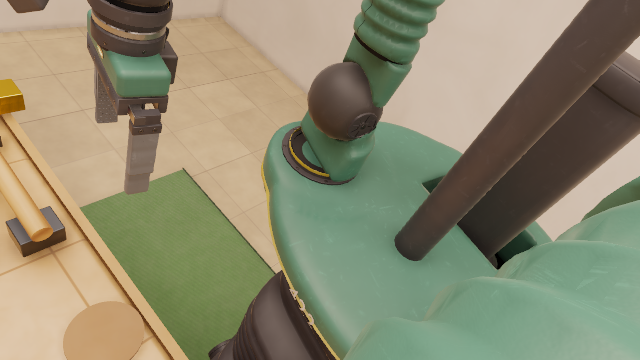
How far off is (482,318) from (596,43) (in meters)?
0.355

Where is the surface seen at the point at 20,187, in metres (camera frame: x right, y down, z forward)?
(-0.440, 0.011, 0.576)

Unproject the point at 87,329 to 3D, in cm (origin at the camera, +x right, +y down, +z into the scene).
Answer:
(-32.4, 20.8, 54.5)

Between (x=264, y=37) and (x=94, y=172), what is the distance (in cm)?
160.7

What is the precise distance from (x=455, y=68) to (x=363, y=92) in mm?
1716

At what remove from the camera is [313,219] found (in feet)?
1.765

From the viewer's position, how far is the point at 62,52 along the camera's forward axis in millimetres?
2150

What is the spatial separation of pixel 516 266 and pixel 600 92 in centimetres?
49.0

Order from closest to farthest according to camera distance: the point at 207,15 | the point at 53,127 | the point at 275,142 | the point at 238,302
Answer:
the point at 275,142 → the point at 238,302 → the point at 53,127 → the point at 207,15

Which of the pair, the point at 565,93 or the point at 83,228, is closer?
the point at 565,93

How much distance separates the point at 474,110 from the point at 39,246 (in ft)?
6.424

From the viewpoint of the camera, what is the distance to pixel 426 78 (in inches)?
84.63

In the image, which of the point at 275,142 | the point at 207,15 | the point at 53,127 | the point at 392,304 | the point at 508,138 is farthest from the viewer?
the point at 207,15

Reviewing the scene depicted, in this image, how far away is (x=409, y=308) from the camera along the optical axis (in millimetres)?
492

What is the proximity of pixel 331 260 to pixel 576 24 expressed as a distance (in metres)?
0.354

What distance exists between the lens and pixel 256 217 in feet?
6.141

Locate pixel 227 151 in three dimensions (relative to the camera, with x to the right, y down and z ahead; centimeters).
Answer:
(-49.6, -15.3, 209.8)

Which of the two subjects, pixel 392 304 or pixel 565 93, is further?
pixel 392 304

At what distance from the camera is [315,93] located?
527 millimetres

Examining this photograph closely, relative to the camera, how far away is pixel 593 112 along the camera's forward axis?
1.510ft

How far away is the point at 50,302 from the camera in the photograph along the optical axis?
556 millimetres

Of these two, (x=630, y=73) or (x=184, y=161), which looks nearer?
(x=630, y=73)

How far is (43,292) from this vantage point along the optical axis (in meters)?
0.561
